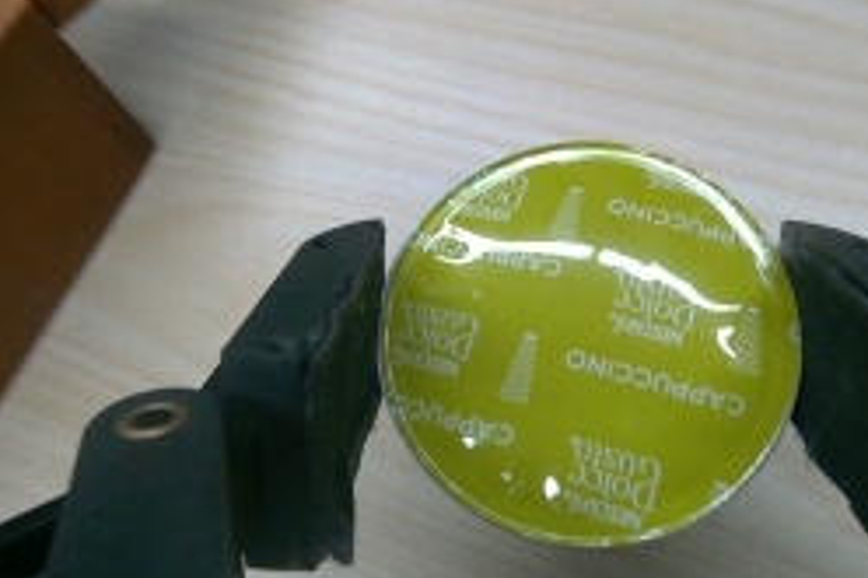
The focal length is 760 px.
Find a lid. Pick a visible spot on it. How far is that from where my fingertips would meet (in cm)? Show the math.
Where the fingertips would meet: at (573, 267), depth ≈ 11.2 cm
Lid: at (593, 355), depth ≈ 8.2 cm
Ahead = object depth − fingertip depth = 8.2 − 11.2 = -3.0 cm
Right of the fingertips ≈ 0.0 cm
Down from the fingertips ≈ 0.8 cm
Straight-line distance = √(ahead² + right² + down²) = √((-3.0)² + 0.0² + 0.8²) = 3.1 cm
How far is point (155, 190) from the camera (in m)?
0.180
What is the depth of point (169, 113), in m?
0.190
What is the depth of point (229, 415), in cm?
6.6
